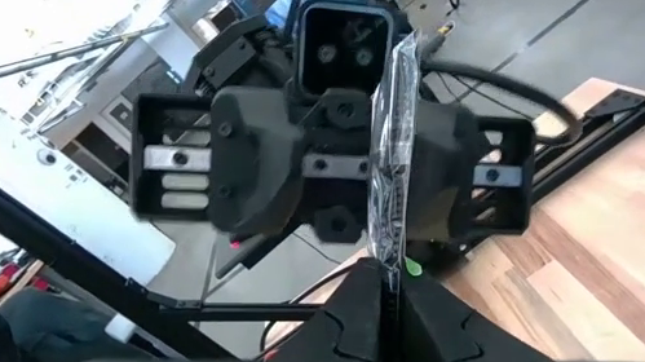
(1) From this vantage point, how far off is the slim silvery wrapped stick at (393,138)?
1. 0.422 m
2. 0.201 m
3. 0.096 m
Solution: 3
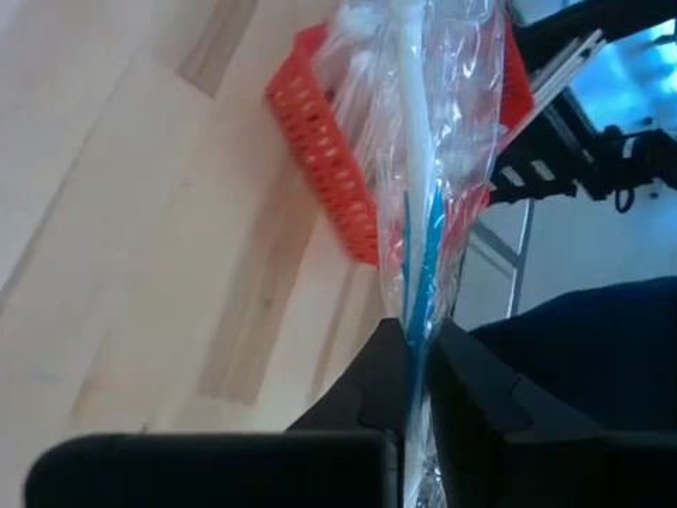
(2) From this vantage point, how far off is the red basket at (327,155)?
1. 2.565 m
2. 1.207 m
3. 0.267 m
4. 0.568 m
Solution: 3
